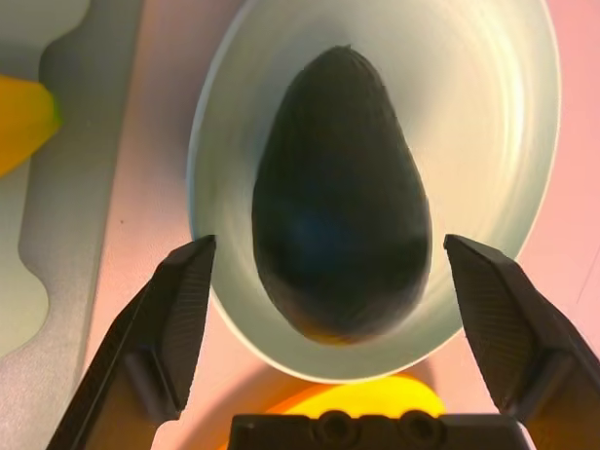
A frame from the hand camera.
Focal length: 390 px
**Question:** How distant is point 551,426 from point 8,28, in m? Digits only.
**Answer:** 0.165

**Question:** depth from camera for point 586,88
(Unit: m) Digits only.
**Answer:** 0.233

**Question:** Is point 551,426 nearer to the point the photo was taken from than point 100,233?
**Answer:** yep

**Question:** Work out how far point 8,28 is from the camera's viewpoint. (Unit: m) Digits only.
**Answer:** 0.104

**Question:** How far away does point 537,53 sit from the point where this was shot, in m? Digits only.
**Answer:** 0.187

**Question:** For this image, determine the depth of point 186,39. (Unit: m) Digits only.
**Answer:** 0.126

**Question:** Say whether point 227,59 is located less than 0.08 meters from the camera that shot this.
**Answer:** nope

